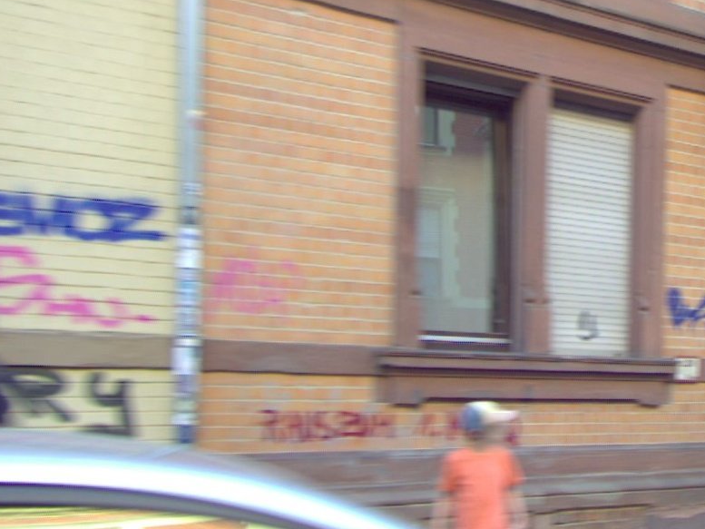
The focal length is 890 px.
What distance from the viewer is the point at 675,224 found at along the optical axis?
265 inches

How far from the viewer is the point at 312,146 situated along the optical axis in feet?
19.4

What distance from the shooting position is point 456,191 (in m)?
6.97

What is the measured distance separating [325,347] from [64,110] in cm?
188

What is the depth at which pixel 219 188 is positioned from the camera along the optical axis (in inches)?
225

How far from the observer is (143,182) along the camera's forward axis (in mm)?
5594

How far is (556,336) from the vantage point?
6518mm

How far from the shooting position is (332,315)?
5.86 metres

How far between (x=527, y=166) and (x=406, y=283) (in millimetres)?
1262

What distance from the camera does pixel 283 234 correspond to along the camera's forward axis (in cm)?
582

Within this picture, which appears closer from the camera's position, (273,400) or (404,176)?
(273,400)

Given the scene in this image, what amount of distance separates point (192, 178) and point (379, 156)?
1.18 metres

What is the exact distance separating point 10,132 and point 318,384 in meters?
2.09

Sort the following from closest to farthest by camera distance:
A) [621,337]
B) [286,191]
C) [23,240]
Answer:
[23,240] → [286,191] → [621,337]

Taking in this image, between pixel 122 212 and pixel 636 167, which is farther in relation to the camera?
pixel 636 167

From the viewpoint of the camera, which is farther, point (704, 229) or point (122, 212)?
point (704, 229)

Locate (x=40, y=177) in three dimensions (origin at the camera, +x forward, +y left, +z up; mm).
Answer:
(5460, 1623, 422)

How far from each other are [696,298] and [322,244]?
303cm

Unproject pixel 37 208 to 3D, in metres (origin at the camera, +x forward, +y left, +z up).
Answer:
(5.45, 1.64, 0.27)

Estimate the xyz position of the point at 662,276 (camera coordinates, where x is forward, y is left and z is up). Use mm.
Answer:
(6684, -2387, -58)

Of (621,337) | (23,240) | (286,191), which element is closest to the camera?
(23,240)

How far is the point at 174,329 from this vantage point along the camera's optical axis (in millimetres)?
5486

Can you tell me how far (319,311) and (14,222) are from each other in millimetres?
1683
